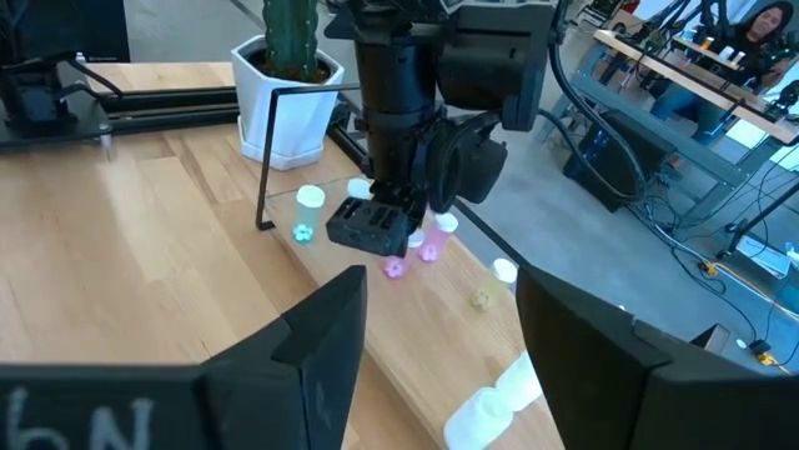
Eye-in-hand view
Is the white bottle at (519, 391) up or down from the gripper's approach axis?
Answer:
down
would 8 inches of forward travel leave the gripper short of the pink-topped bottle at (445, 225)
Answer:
yes
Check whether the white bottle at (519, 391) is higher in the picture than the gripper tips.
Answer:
no
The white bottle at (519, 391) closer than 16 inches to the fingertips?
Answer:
yes
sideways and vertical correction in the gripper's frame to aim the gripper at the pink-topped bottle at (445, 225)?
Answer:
right: 1.6 inches, down: 4.1 inches
